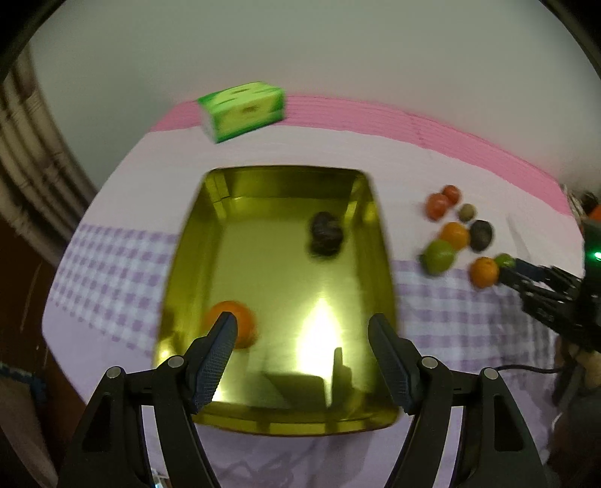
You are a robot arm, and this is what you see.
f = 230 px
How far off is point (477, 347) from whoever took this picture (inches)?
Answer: About 7.0 in.
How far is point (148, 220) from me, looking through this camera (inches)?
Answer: I'd say 9.8 in.
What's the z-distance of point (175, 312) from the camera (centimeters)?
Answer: It's about 16.6 cm away.
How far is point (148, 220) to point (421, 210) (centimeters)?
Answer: approx 35.2 cm
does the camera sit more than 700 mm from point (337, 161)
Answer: no
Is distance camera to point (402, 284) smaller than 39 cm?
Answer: yes
